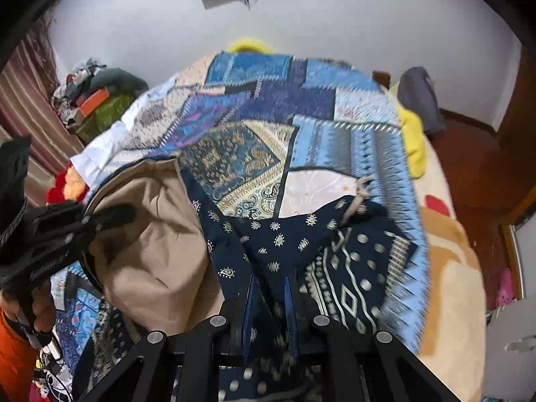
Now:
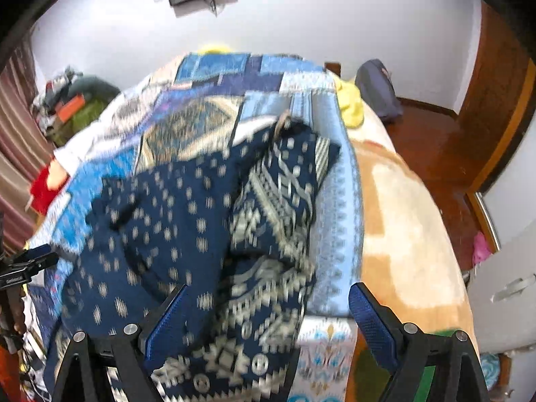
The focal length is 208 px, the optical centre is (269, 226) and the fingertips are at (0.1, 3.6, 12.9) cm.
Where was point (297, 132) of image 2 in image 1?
[369, 216]
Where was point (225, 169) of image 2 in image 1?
[277, 269]
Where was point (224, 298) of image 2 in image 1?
out of view
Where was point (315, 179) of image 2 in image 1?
[383, 293]
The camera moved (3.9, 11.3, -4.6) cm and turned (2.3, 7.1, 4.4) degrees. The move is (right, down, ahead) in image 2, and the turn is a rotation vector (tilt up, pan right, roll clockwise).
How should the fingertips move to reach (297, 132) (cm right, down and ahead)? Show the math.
In image 1: (369, 216)
Lens distortion: too large to triangulate
Depth by eye ~ 23.9 cm
Right of the camera ~ 3.5 cm
Down from the camera ~ -11.7 cm
Offset = (right, down, depth) - fingertips = (3.5, -11.7, 23.9) - (0.1, 3.6, 12.9) = (3.4, -15.3, 11.0) cm
Between the fingers? no
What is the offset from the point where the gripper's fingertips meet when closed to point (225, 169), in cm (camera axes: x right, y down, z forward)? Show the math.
In image 1: (277, 269)
Lens distortion: small
Without the rotation = (277, 269) rotated by (-2.3, -7.1, -4.4) degrees = (255, 278)
Parallax in y = 278 - 169 = 109 px
Pixels from centre = 278 - 226 = 52 px
Depth = (focal length * move down - pixels from centre * move ahead) / parallax = (208 * 11.3 - 52 * (-4.6)) / 109 = (2350.4 - (-239.2)) / 109 = 2589.6 / 109 = 23.8 cm
Right of the camera ~ -5.2 cm
Down from the camera ~ -6.7 cm
Offset = (right, down, depth) - fingertips = (-5.2, -6.7, 23.8) - (0.1, 3.6, 12.9) = (-5.3, -10.3, 10.9) cm
Between the fingers? no
